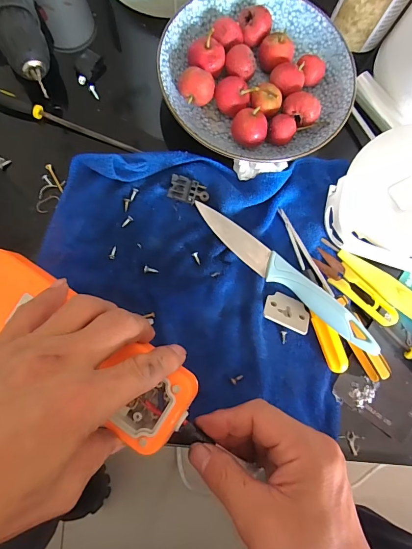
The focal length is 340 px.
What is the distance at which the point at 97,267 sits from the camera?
29.6 cm

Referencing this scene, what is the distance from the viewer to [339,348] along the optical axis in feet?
0.964

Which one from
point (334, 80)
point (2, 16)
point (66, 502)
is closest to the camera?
point (66, 502)

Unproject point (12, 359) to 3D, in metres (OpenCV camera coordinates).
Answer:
(-0.097, 0.042, 0.172)

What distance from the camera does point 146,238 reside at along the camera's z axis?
0.306 m

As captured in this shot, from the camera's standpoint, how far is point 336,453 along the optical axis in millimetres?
204

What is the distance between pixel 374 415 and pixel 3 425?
0.939ft

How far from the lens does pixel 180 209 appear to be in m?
0.314

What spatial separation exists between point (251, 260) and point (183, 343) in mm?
93

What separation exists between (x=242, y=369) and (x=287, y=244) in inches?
4.72

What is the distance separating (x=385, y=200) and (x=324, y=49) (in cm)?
15.8

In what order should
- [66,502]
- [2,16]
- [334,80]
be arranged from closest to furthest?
[66,502], [2,16], [334,80]

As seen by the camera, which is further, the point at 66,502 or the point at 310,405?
the point at 310,405

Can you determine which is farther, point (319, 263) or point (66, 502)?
point (319, 263)

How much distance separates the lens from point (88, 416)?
0.538ft

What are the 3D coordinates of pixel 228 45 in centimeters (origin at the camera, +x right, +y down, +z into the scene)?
(2.0, -20.8, 31.3)

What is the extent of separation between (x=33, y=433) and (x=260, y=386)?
0.184 m

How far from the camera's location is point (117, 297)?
0.291 meters

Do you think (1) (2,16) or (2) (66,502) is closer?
(2) (66,502)

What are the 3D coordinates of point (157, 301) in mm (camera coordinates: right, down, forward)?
(-42, 23, 297)

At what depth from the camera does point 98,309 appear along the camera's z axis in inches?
8.43

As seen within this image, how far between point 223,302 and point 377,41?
12.21 inches

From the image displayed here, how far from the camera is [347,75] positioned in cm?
31.7
